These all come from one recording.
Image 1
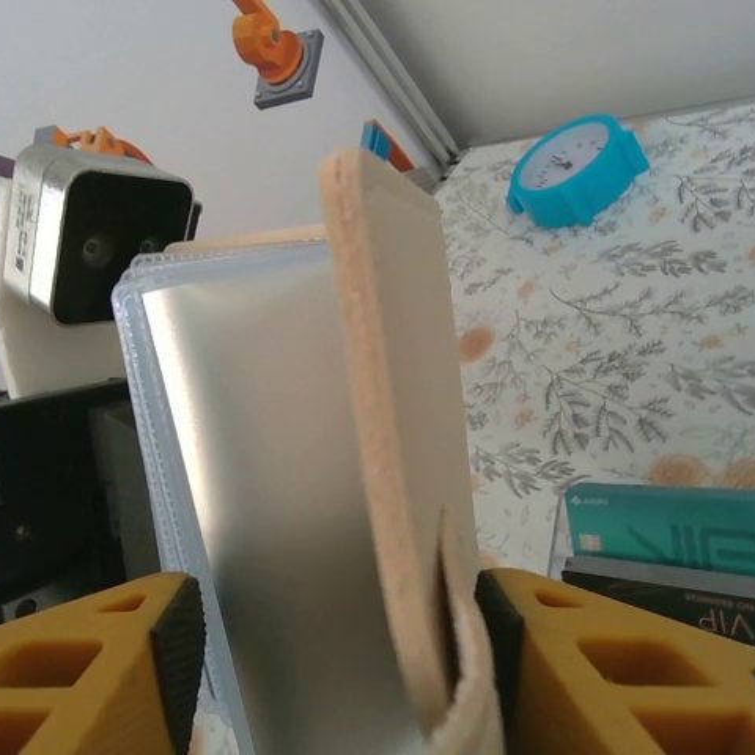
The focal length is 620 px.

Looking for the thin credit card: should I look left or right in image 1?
right

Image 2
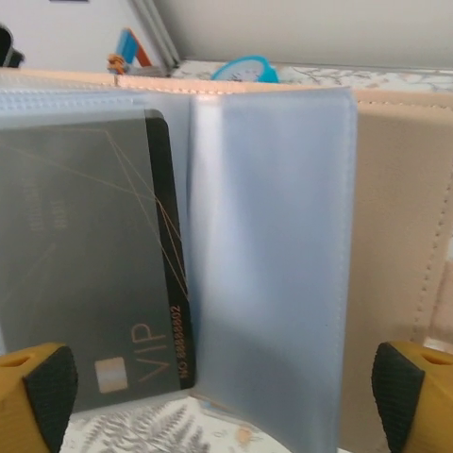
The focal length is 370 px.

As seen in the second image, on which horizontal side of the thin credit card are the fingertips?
right

